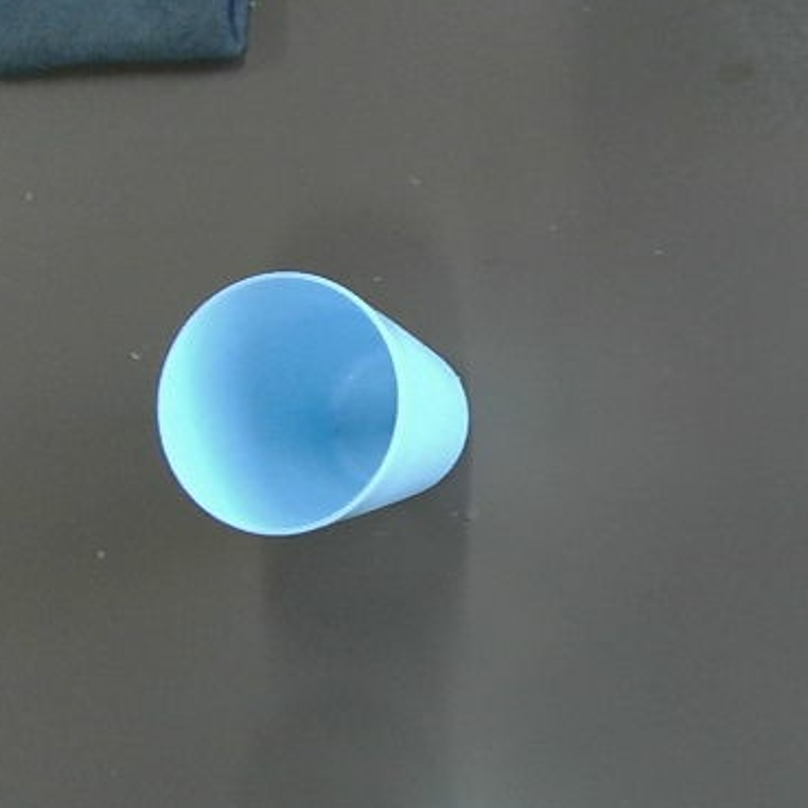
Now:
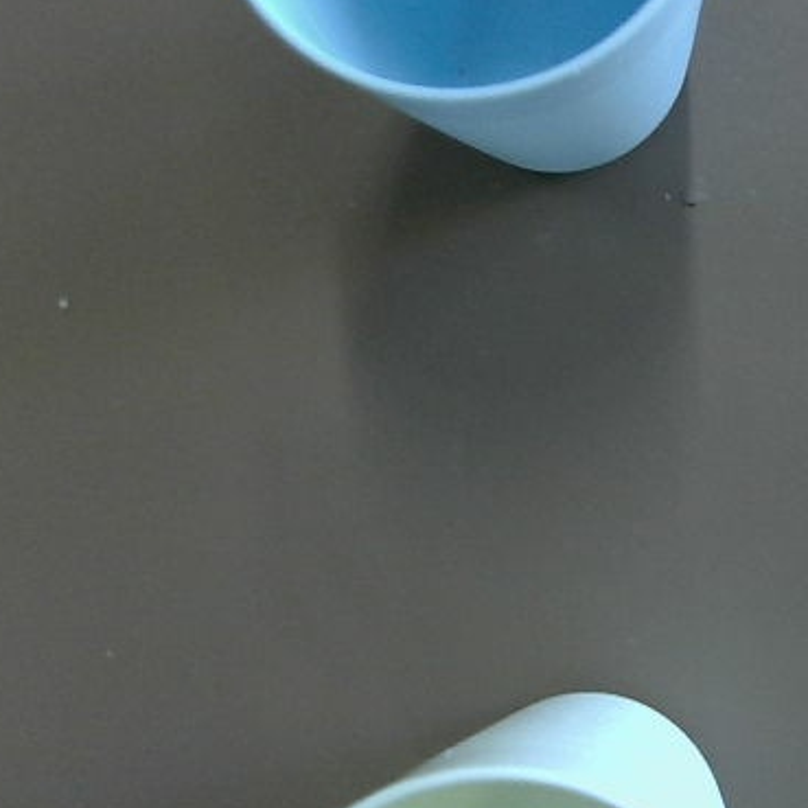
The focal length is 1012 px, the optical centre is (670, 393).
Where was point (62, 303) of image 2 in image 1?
[100, 554]
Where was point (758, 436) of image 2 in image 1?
[498, 667]
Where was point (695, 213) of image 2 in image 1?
[469, 525]
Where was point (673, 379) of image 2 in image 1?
[450, 628]
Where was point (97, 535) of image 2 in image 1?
[111, 700]
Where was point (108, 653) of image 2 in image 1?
[112, 774]
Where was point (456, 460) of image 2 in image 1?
[320, 669]
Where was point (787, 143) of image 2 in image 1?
[526, 485]
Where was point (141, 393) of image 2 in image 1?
[141, 614]
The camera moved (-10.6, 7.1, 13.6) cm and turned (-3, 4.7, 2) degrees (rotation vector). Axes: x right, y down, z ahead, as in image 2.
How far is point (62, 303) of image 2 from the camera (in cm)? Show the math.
Match in image 1: (100, 554)
Lens distortion: small
Without the rotation = (100, 554) rotated by (3, -4.7, -2) degrees = (-4, 529)
Disparity in y = 529 - 303 = 226 px
Pixels from centre = 529 - 393 = 136 px
Depth = (focal length * move down - pixels from centre * move ahead) / disparity = (1012 * 7.1 - 136 * 13.6) / 226 = (7185.2 - 1849.6) / 226 = 5335.6 / 226 = 23.6 cm
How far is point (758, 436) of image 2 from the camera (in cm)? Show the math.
Match in image 1: (498, 667)
Lens distortion: small
Without the rotation = (498, 667) rotated by (3, -4.7, -2) degrees = (423, 622)
Disparity in x = 423 - 758 = -335 px
Pixels from centre = 423 - 670 = -247 px
Depth = (focal length * move right - pixels from centre * move ahead) / disparity = (1012 * (-10.6) - (-247) * 13.6) / (-335) = (-10727.2 - (-3359.2)) / (-335) = -7368 / (-335) = 22.0 cm
